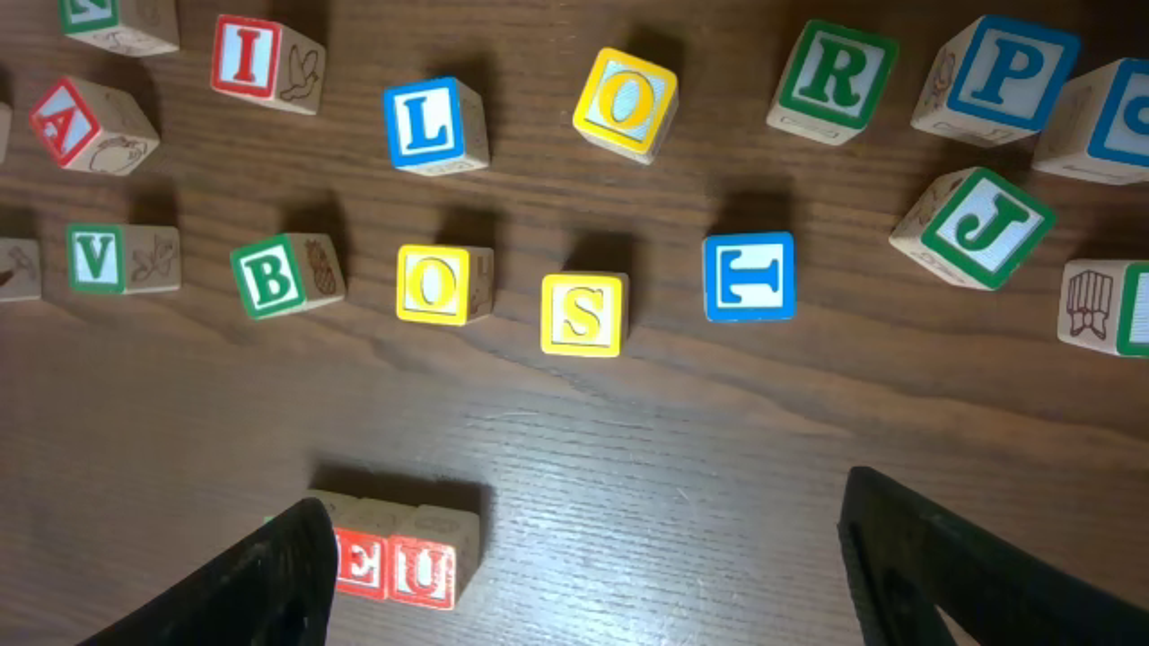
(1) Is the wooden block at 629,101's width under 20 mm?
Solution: no
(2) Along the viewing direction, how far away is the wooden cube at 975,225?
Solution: 188 mm
